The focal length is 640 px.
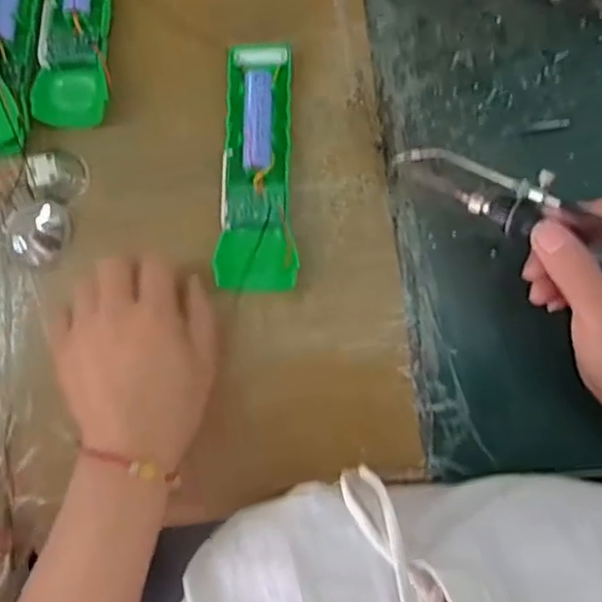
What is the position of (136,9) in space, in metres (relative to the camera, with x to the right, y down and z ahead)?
(-0.113, -0.203, 0.402)

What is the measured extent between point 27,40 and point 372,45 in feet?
0.77

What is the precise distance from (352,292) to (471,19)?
0.21 m

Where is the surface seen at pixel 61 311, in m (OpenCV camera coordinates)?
(-0.139, 0.002, 0.360)

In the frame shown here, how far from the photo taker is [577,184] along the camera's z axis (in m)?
0.42

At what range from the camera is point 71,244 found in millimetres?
409

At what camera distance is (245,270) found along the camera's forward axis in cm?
38.5

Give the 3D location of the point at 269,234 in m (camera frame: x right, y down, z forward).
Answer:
(-0.020, -0.045, 0.386)

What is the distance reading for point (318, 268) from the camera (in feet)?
1.36

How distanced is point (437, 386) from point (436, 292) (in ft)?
0.19

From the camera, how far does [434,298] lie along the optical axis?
0.42 metres

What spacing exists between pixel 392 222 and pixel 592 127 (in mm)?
144

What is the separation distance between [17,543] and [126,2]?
0.35 m

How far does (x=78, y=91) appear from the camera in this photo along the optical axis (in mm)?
398

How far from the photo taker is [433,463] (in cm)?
40.5

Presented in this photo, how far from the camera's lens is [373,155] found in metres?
0.41

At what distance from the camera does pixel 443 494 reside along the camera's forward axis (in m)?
0.32
